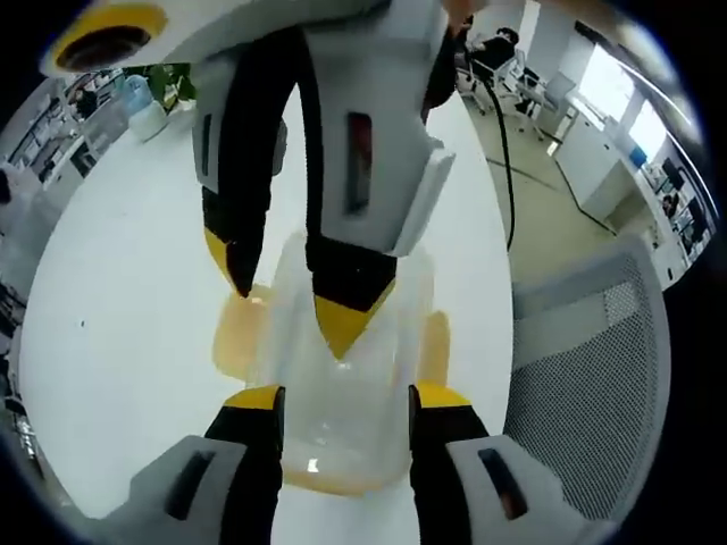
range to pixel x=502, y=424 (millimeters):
177
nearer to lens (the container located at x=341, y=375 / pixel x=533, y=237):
container located at x=341, y=375
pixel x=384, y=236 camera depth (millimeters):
66
